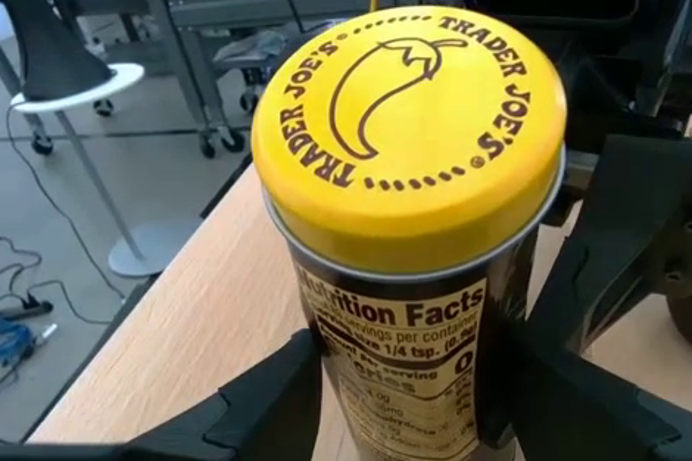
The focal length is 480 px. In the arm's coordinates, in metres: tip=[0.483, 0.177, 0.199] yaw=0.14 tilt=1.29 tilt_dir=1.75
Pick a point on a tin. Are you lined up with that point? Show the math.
Tin: pixel (407, 293)
Where the gripper would land, going straight down: (419, 352)
Offset right in the image ≈ 0.000 m
Offset up in the image ≈ -0.021 m (measured in the arm's xy plane; from this camera angle, the point appears above the landing spot)
Image right, in the arm's axes = (cos(yaw), sin(yaw)) = (cos(0.14), sin(0.14)) = (0.990, 0.140)
Image up, in the arm's axes = (-sin(yaw), cos(yaw)) = (-0.140, 0.990)
Move = offset right × image right + offset up × image up = 0.000 × (0.990, 0.140) + (-0.021) × (-0.140, 0.990) = (0.003, -0.021) m
Goal = tip + move = (0.483, 0.177) + (0.003, -0.021) = (0.486, 0.156) m
Length of the move = √(0.003² + (-0.021)²) = 0.021 m
Lined up (within 0.02 m)? 0.021 ≥ 0.02, so no
